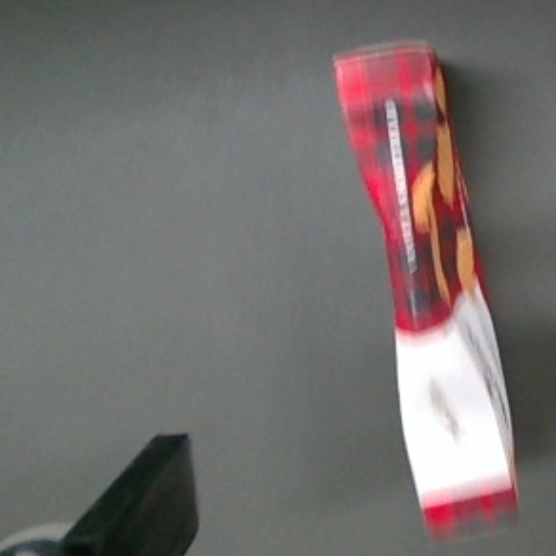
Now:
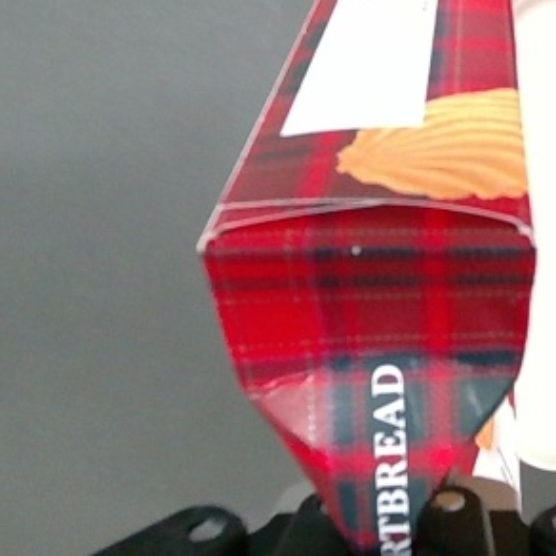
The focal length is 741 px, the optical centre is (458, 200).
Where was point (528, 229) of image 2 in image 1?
moved
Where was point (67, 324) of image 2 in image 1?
hidden
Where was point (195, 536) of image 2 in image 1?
on the gripper
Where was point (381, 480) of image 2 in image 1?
moved
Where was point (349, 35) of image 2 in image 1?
out of view
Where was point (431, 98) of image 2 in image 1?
out of view
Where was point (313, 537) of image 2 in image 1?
on the gripper
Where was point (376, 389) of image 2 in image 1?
moved
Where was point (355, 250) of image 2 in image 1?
moved
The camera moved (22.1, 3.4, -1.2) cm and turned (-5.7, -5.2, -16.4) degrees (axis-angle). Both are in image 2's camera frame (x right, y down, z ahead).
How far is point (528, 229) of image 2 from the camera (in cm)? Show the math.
Match in image 1: it moved, so can't triangulate
Estimated depth ≈ 9.2 cm
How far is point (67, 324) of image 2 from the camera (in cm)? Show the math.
Match in image 1: hidden, so can't triangulate
Estimated depth ≈ 44.5 cm
